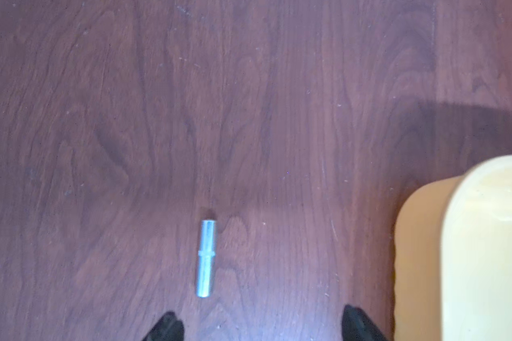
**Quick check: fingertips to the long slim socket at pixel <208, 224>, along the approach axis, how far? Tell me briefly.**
8.3 centimetres from the fingertips.

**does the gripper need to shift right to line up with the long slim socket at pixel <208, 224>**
Nope

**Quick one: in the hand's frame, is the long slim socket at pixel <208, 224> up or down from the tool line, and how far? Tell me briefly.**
You'd move 3.2 centimetres down.

